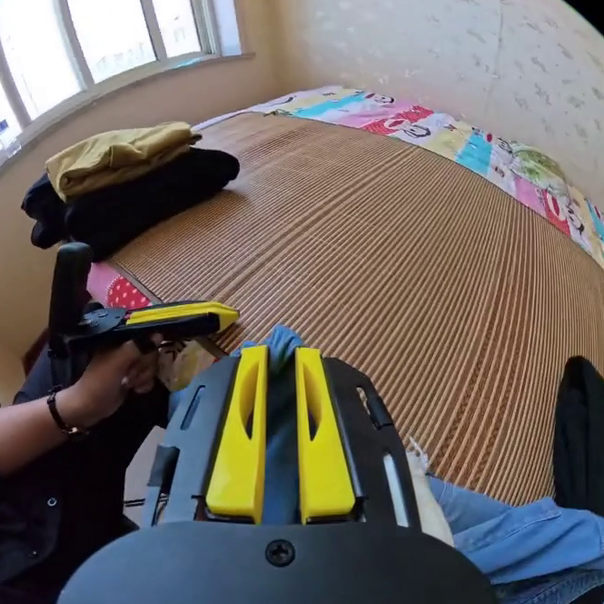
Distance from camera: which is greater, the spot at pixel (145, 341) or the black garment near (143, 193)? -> the black garment near (143, 193)
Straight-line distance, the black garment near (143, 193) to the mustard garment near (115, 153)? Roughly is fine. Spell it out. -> nine centimetres
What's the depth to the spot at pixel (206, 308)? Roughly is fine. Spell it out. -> twenty-four centimetres
